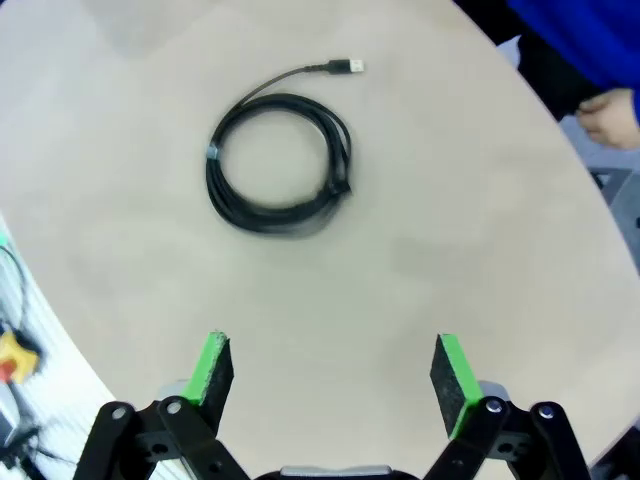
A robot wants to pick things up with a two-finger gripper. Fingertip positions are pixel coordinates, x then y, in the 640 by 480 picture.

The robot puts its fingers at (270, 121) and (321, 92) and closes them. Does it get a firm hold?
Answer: No

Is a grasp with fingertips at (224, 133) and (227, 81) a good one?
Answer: No

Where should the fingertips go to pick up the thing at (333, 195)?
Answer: [[299, 138], [304, 81]]

